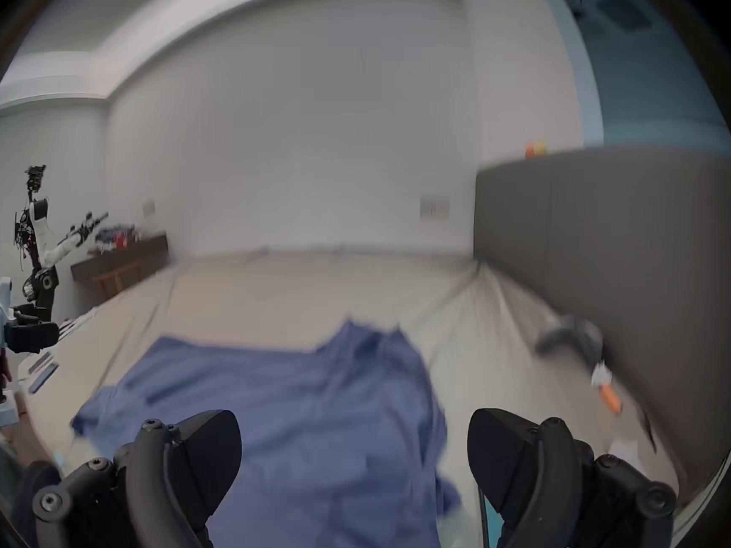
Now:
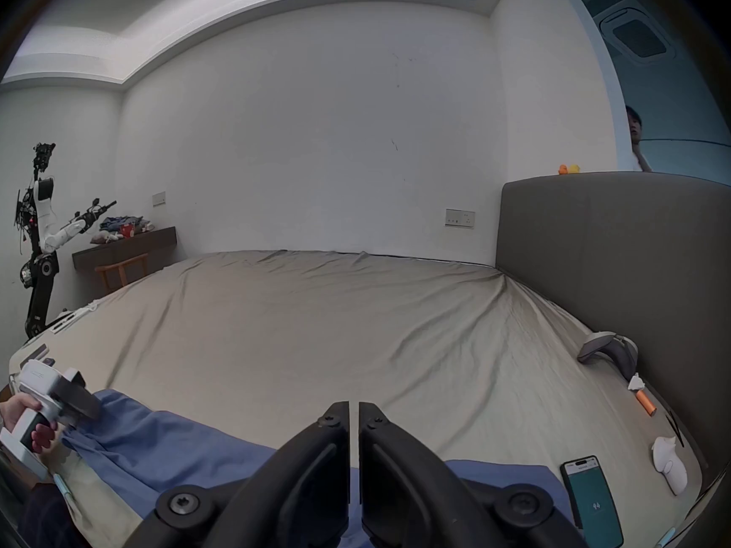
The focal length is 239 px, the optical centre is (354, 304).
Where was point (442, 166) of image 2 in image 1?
[414, 157]
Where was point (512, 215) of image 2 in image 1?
[486, 201]
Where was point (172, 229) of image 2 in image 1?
[163, 236]
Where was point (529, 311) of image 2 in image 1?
[493, 299]
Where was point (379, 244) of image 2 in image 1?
[356, 238]
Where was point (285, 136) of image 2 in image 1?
[260, 139]
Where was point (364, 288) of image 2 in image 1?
[330, 284]
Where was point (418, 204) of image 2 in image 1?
[391, 196]
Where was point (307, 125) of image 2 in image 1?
[280, 127]
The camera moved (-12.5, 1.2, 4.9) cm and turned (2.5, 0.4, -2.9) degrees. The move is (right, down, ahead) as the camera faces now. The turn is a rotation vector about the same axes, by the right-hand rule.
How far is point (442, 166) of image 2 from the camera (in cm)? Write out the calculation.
Same point in image 1: (414, 157)
Lens distortion: too large to triangulate
Depth by eye ≈ 113.9 cm
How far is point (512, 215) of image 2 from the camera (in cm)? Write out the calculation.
Same point in image 1: (486, 201)
Lens distortion: too large to triangulate
Depth by eye ≈ 101.1 cm
